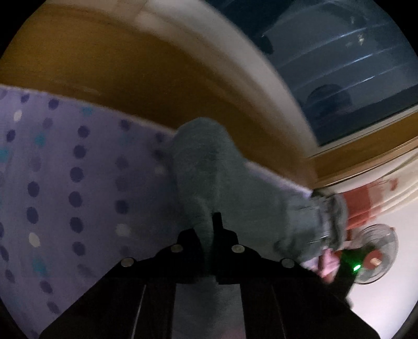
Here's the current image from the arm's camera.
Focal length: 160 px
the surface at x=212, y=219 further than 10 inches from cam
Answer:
nope
